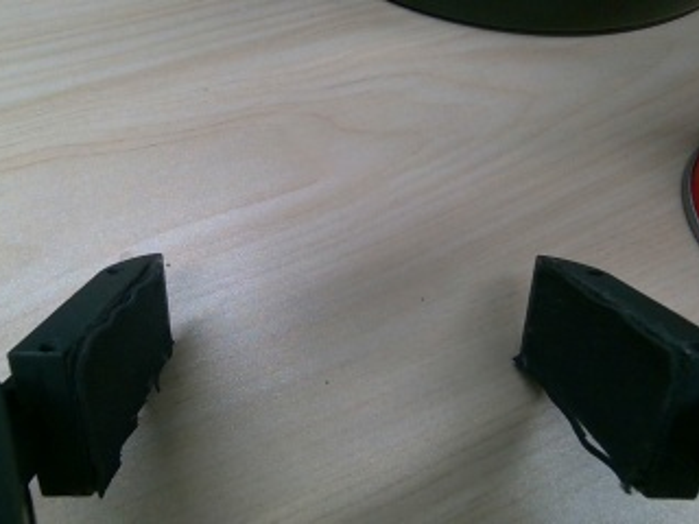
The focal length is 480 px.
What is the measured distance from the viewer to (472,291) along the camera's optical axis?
0.373ft

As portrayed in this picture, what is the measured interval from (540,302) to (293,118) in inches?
3.35

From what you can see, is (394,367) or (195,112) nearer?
(394,367)

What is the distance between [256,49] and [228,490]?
0.422 ft

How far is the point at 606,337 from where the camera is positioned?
0.07m

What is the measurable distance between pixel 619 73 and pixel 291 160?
0.11 meters

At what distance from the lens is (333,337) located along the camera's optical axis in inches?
4.15

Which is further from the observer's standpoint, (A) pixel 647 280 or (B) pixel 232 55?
(B) pixel 232 55

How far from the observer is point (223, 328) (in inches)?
4.10

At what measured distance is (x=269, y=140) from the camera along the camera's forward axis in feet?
0.43

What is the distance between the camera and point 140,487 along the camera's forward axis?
0.09 metres

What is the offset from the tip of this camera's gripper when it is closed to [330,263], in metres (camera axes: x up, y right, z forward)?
(0.007, -0.004, 0.000)

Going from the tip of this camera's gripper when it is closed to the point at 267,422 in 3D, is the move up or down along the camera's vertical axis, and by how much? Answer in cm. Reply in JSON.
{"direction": "down", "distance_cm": 2.5}

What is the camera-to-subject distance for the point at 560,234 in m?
0.12

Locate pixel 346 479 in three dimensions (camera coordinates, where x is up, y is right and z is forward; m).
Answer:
(-0.042, -0.001, 0.091)

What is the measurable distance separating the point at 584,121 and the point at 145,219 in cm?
12.7

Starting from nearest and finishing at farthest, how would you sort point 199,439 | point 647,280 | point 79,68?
point 199,439 < point 647,280 < point 79,68

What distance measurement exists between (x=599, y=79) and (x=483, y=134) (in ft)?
0.15

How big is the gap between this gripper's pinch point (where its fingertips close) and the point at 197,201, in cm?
4.6

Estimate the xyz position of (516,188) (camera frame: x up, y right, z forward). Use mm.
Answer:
(19, 44, 130)

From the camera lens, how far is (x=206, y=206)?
0.392 ft

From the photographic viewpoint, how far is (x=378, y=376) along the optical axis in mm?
102

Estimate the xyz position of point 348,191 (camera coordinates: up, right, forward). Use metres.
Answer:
(0.019, -0.001, 0.125)

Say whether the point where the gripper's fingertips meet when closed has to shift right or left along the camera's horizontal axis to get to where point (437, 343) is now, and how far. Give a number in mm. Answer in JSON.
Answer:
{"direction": "right", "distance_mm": 20}

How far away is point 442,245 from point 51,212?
10.0 cm

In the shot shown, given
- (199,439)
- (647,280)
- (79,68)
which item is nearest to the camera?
(199,439)

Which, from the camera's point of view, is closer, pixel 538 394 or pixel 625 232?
pixel 538 394
